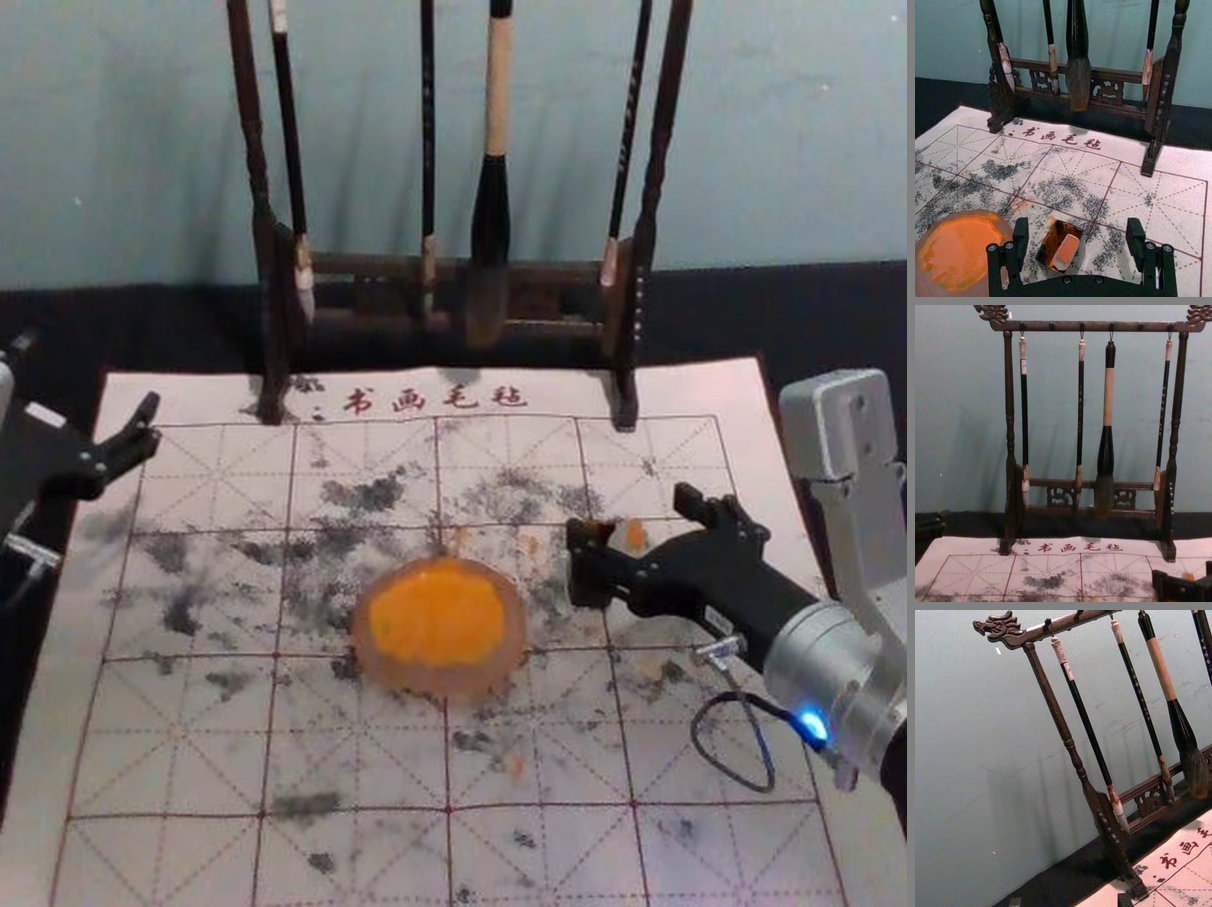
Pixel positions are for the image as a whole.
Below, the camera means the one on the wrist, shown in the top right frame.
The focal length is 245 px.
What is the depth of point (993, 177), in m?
0.323
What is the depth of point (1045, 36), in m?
0.439
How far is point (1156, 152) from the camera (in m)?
0.291
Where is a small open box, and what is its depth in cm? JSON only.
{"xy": [1050, 244], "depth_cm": 20.0}
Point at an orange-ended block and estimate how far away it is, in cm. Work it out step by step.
Position in the image: (1066, 249)
Endpoints: (1056, 270), (1074, 235)
Size in the image = √((1074 − 1056)² + (270 − 235)²) = 39 px
Real size ≈ 2.5 cm
Distance from the camera = focal length × real size / size in the image = 245 × 2.5 / 39 = 15.7 cm
